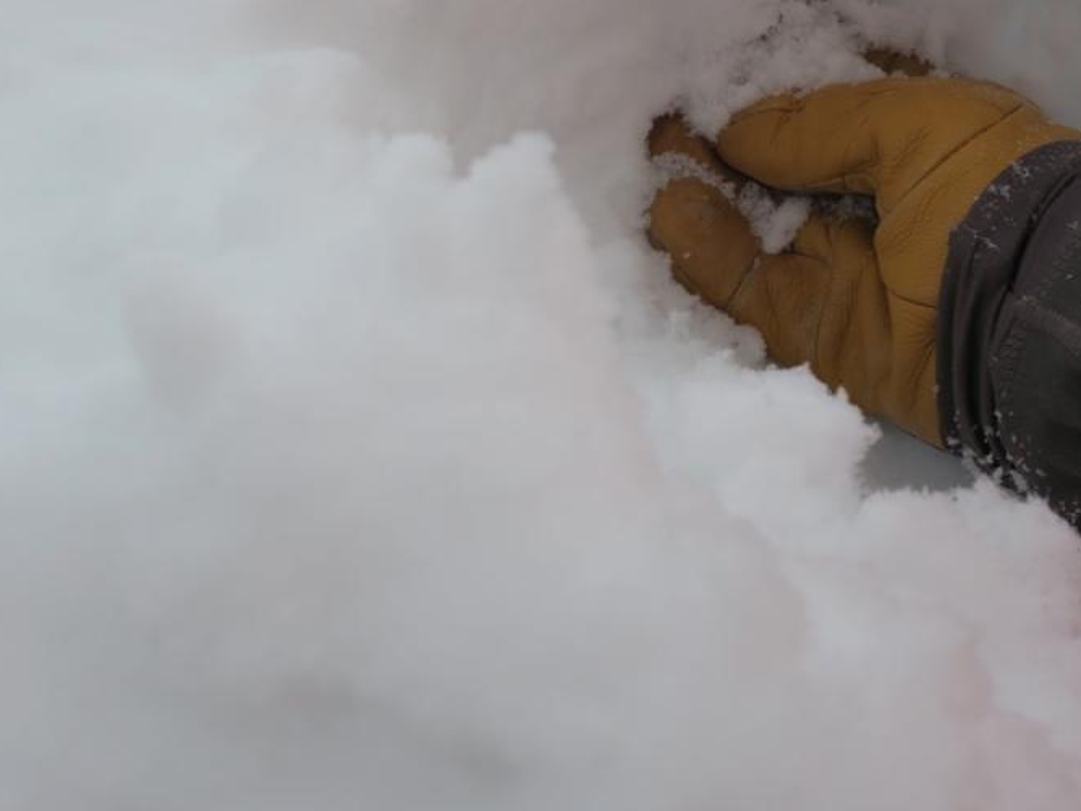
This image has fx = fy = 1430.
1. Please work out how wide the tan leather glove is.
13.0 centimeters
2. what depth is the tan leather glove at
53.3 centimeters
